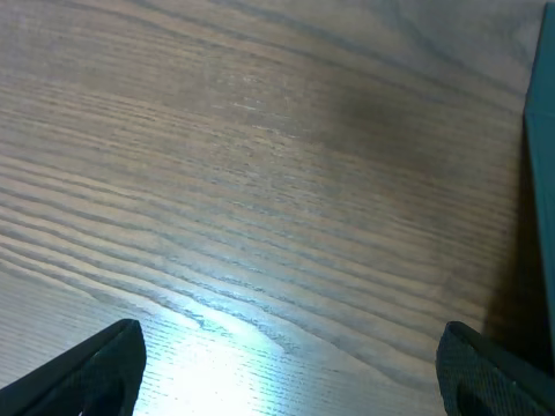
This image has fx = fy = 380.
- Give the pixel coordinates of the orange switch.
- I don't see any orange switch in this image.
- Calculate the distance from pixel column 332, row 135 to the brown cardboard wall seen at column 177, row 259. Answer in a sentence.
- I don't see the brown cardboard wall anywhere in the frame.
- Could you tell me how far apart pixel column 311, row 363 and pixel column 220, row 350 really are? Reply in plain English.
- Straight-line distance, pixel column 311, row 363 to pixel column 220, row 350: 6 centimetres.
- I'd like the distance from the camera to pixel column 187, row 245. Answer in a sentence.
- The camera is separated from pixel column 187, row 245 by 26 centimetres.
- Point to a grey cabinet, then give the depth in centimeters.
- There isn't a grey cabinet in this view.
